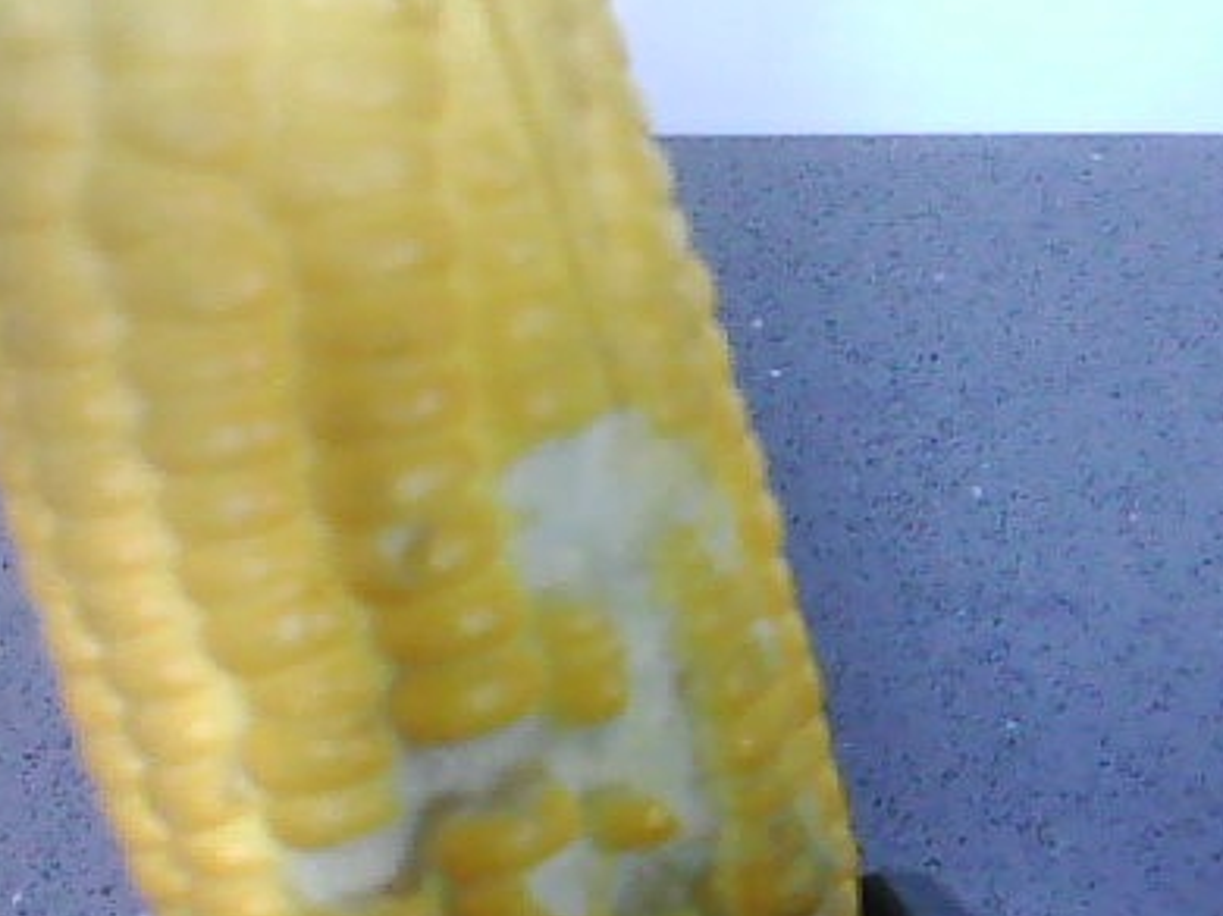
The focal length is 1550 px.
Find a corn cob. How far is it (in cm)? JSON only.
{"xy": [381, 478], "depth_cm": 8.3}
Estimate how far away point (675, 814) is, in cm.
9.3
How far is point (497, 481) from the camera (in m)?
0.09
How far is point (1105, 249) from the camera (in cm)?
54.4
